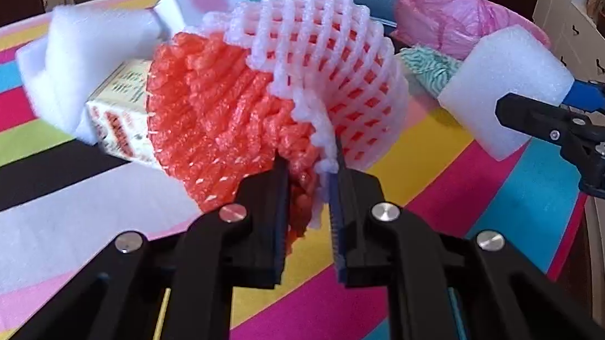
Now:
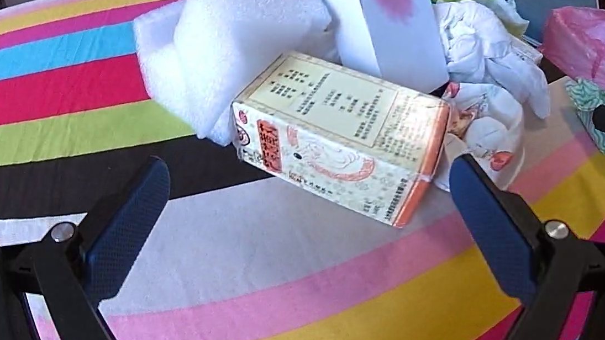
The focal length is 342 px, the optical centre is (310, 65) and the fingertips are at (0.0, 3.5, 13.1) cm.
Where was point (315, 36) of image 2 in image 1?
[149, 43]
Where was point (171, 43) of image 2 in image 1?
[44, 67]
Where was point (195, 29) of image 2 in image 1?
[55, 52]
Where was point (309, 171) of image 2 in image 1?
[150, 149]
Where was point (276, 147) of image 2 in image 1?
[123, 133]
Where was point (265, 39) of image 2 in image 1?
[108, 51]
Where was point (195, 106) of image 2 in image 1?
[64, 114]
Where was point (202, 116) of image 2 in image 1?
[69, 120]
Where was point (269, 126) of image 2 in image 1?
[113, 115]
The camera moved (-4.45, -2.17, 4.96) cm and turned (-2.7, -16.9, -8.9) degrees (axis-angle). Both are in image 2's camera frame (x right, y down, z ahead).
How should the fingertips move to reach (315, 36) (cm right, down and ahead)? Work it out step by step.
In image 1: (149, 43)
Lens distortion: too large to triangulate
Depth by eye ≈ 20.3 cm
Right of the camera = (x - centre x) × depth / focal length = (315 - 310) × 20.3 / 342 = 0.3 cm
Down from the camera = (y - centre y) × depth / focal length = (36 - 65) × 20.3 / 342 = -1.7 cm
From the fingertips = (right, down, depth) - fingertips = (0.3, -1.7, 20.3) - (0.0, 3.5, 13.1) = (0.3, -5.2, 7.2) cm
Is that point where the fingertips would close? no
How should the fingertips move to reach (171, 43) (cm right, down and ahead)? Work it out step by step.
In image 1: (44, 67)
Lens distortion: too large to triangulate
Depth by eye ≈ 20.2 cm
Right of the camera ≈ -8.7 cm
Down from the camera ≈ -1.4 cm
From the fingertips = (right, down, depth) - fingertips = (-8.7, -1.4, 20.2) - (0.0, 3.5, 13.1) = (-8.7, -4.9, 7.1) cm
Is that point where the fingertips would close? no
